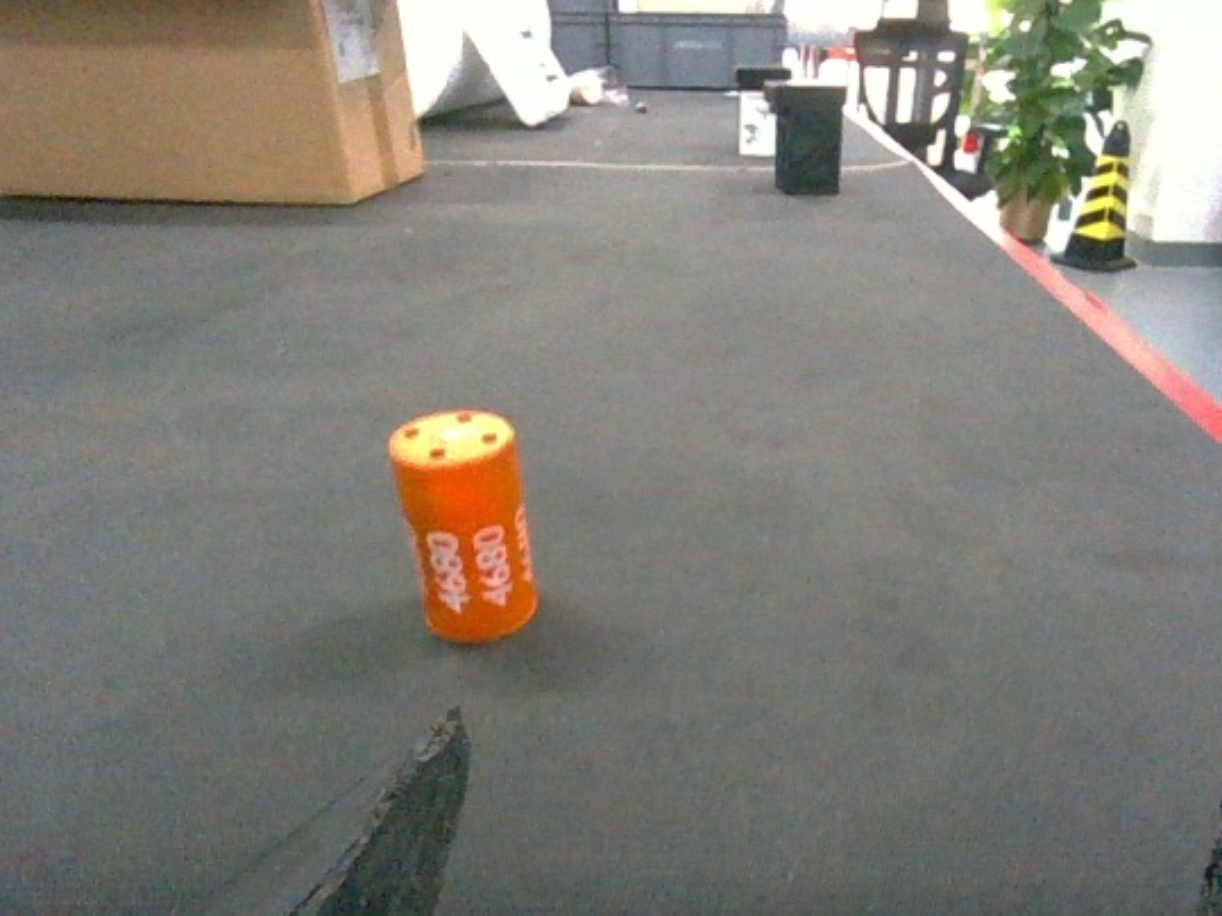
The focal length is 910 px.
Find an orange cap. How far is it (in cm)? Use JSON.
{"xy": [465, 529], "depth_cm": 33.3}
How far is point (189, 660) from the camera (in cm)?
35.0
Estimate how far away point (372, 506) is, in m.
0.457
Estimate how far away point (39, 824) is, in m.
0.284
